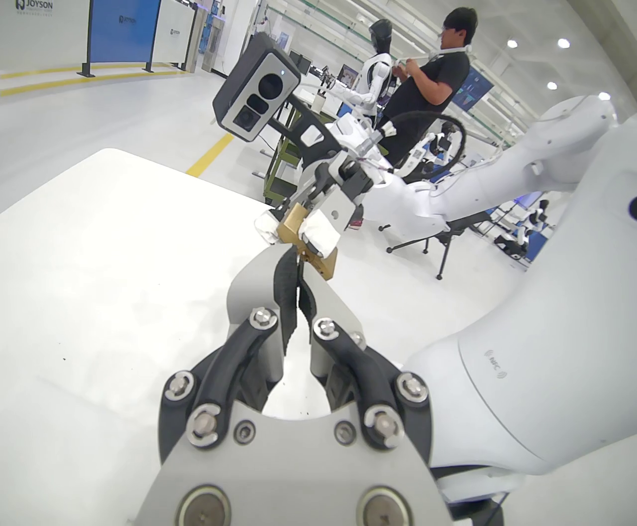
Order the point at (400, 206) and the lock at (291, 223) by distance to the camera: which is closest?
The lock at (291, 223).
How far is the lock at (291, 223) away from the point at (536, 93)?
Around 677.0 cm.
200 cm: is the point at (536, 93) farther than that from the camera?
Yes.
